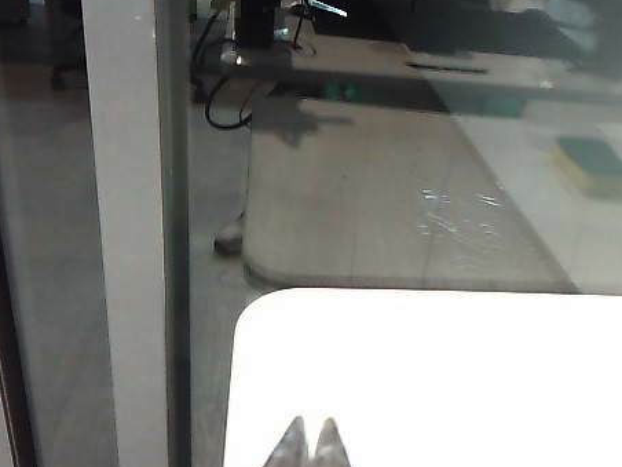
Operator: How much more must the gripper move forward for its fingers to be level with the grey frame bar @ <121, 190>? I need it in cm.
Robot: around 24.9 cm
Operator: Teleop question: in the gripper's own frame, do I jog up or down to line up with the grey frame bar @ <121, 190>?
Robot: down
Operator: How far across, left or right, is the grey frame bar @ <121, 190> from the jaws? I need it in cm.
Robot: left: 13.8 cm
